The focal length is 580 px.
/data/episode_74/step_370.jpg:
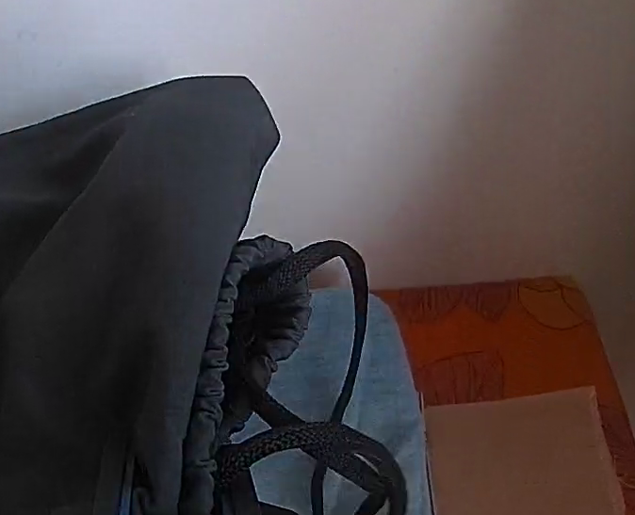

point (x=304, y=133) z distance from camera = 26.1cm
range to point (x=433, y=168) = 27.7cm
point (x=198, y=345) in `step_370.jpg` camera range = 10.9cm
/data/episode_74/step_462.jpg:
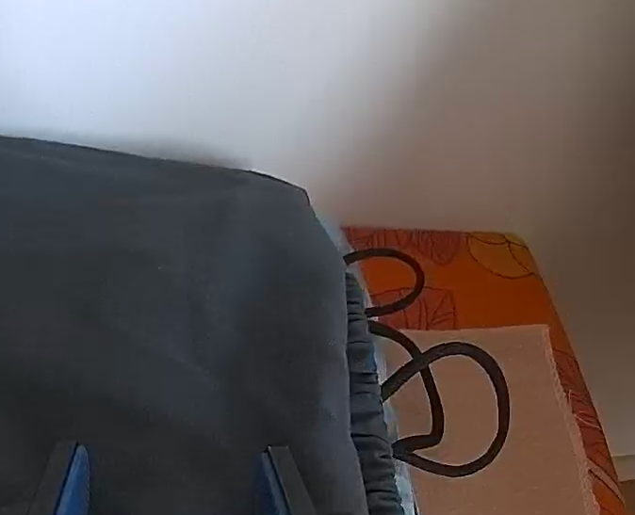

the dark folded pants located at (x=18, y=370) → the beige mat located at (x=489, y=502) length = 18.0cm
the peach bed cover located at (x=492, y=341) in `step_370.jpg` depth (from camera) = 30.3cm
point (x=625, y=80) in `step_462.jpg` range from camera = 28.8cm
